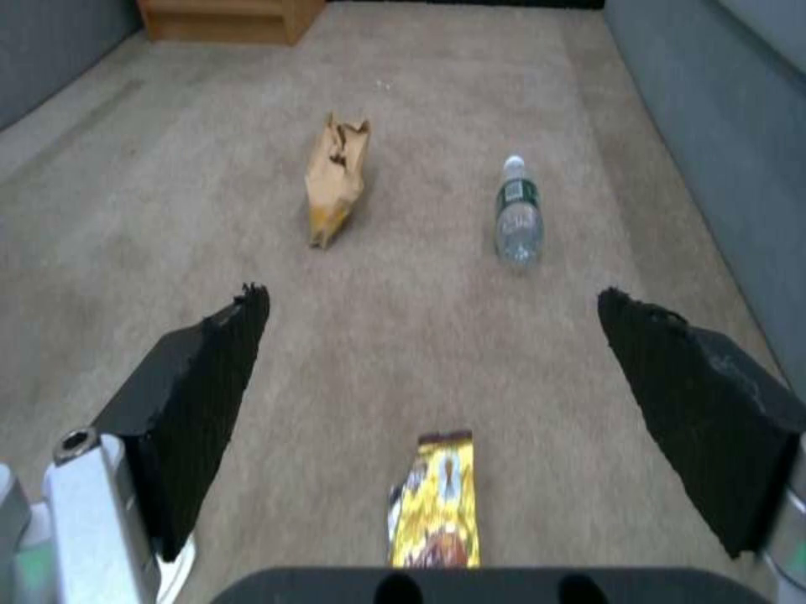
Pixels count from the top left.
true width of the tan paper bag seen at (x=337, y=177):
3.2 inches.
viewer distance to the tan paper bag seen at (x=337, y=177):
22.2 inches.
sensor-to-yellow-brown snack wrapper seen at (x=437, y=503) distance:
13.0 inches.
